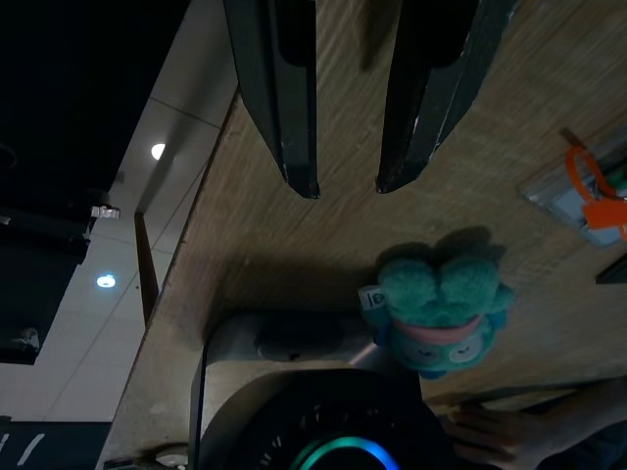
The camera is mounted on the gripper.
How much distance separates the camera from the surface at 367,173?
180 mm
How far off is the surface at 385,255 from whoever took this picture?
236 mm
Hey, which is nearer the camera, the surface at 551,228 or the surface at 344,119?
the surface at 344,119
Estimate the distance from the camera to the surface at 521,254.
254 mm
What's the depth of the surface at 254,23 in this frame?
63 mm
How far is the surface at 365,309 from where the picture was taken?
254 mm
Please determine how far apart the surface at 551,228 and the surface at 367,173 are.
131 mm
